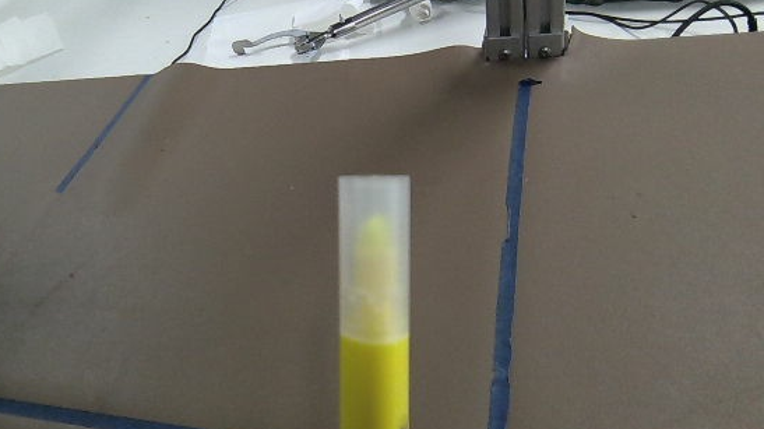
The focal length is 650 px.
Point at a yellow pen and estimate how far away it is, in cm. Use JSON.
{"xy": [375, 201], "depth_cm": 13.1}
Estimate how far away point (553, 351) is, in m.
0.354
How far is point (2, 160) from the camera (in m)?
0.659
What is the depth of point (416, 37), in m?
0.843
